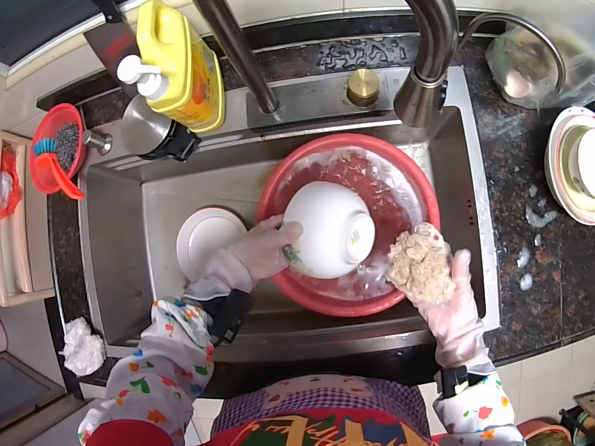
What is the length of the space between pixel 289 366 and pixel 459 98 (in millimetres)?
516

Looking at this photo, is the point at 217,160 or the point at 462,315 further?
the point at 217,160

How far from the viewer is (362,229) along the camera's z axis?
1.631 feet

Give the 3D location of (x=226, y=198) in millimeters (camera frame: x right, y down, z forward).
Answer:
(-158, -53, 741)

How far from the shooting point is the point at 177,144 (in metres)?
0.542

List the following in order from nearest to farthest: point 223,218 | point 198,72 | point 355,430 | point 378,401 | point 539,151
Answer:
point 355,430
point 378,401
point 198,72
point 539,151
point 223,218

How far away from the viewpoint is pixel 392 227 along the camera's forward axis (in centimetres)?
61.0

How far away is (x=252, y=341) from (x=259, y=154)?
1.252 ft

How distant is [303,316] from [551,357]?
112.6cm

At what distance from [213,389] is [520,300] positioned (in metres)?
0.542

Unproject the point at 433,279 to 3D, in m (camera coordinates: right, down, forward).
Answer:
(0.172, 0.073, 0.407)

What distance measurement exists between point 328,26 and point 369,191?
307 mm

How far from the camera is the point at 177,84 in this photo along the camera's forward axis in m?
0.361

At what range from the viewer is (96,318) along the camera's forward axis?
0.579 m

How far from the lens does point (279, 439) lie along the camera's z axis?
22.0 centimetres

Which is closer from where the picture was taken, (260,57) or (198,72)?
(198,72)

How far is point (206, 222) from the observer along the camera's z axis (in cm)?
73.7

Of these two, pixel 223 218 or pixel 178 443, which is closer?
pixel 178 443

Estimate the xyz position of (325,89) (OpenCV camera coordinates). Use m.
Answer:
(0.040, -0.210, 0.507)

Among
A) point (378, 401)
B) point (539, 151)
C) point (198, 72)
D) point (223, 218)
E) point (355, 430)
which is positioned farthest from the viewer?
point (223, 218)

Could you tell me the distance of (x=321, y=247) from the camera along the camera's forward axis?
1.548 ft

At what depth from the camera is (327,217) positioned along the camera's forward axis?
47.0 cm

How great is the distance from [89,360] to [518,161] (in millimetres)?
869
